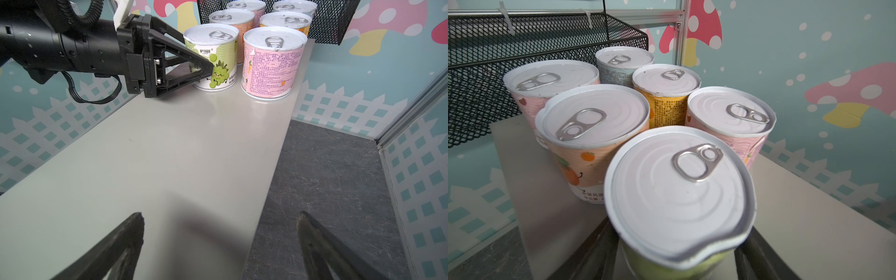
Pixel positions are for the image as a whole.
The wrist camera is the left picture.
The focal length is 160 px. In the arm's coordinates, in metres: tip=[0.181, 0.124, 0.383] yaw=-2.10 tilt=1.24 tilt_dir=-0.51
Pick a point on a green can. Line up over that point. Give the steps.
Green can: at (213, 56)
Going straight down, the gripper lands at: (220, 235)
Gap right in the picture ≈ -0.005 m
Gap up in the picture ≈ 0.179 m
Picture right, in the arm's axes = (cos(yaw), sin(yaw)) = (cos(-2.10), sin(-2.10)) = (-0.505, -0.863)
Picture up, in the arm's axes = (-sin(yaw), cos(yaw)) = (0.863, -0.505)
Move = gap right × picture right + gap up × picture up = -0.005 × (-0.505, -0.863) + 0.179 × (0.863, -0.505) = (0.157, -0.086) m
New position = tip + move = (0.181, 0.124) + (0.157, -0.086) = (0.338, 0.038) m
Length of the move = √(0.157² + (-0.086)²) = 0.179 m
Lined up already (within 0.02 m)? 0.179 ≥ 0.02, so no
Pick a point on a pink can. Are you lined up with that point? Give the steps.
Pink can: at (273, 63)
Going straight down, the gripper lands at: (220, 235)
Gap right in the picture ≈ 0.063 m
Gap up in the picture ≈ 0.149 m
Picture right, in the arm's axes = (cos(yaw), sin(yaw)) = (cos(-2.10), sin(-2.10)) = (-0.505, -0.863)
Picture up, in the arm's axes = (-sin(yaw), cos(yaw)) = (0.863, -0.505)
Move = gap right × picture right + gap up × picture up = 0.063 × (-0.505, -0.863) + 0.149 × (0.863, -0.505) = (0.097, -0.130) m
New position = tip + move = (0.181, 0.124) + (0.097, -0.130) = (0.278, -0.006) m
Length of the move = √(0.097² + (-0.130)²) = 0.162 m
Lined up (within 0.02 m)? 0.162 ≥ 0.02, so no
